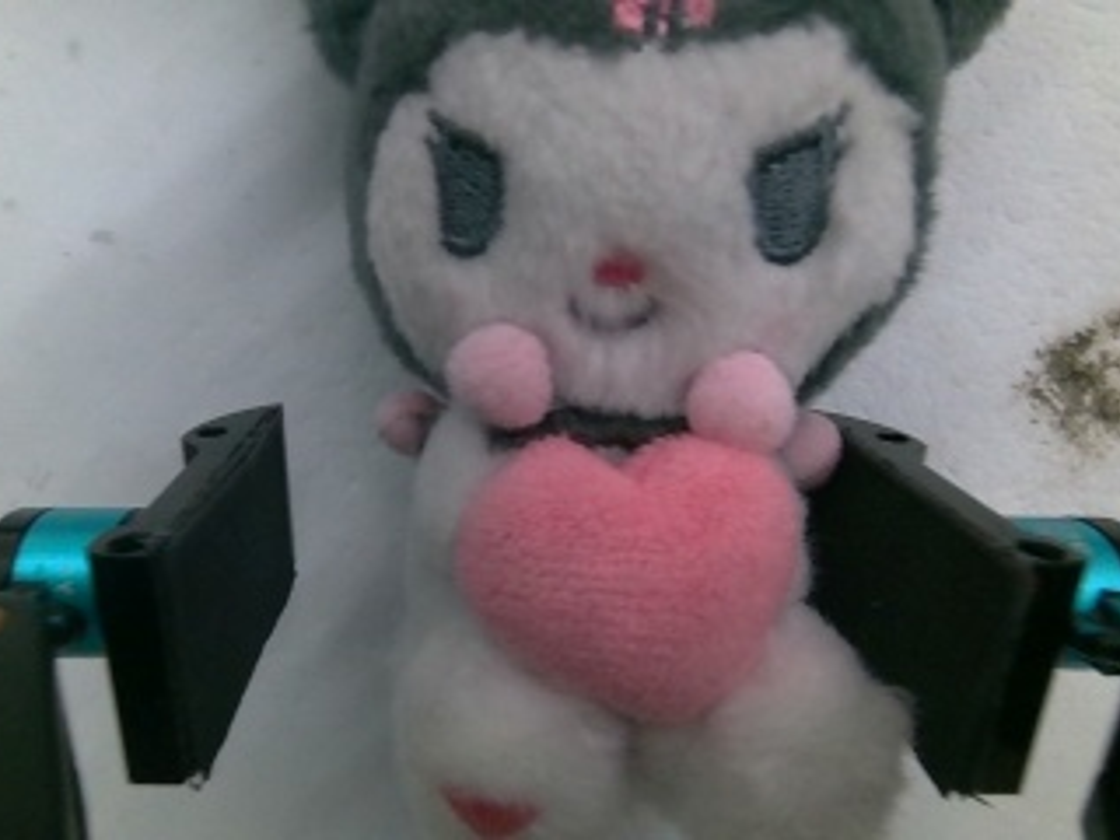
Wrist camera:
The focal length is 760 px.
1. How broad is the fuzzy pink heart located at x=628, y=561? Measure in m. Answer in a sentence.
The span of the fuzzy pink heart located at x=628, y=561 from edge to edge is 0.024 m.
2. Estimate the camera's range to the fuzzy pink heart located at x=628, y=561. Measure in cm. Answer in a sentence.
The range from the camera to the fuzzy pink heart located at x=628, y=561 is 5.3 cm.
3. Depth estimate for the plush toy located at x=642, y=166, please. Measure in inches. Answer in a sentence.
The plush toy located at x=642, y=166 appears at a camera distance of 2.2 in.
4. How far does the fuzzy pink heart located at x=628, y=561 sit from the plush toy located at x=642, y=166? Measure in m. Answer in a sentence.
The distance from the plush toy located at x=642, y=166 to the fuzzy pink heart located at x=628, y=561 is 0.029 m.
